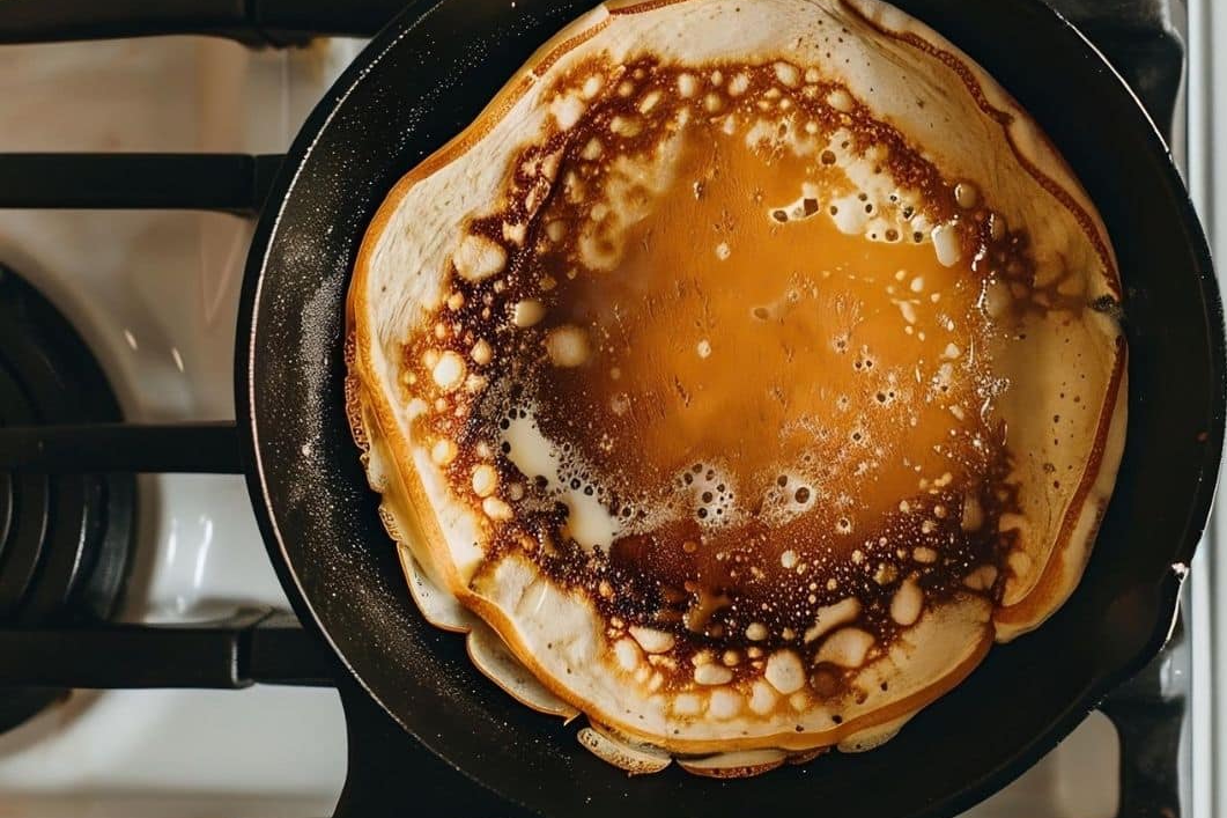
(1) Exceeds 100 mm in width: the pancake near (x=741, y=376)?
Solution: yes
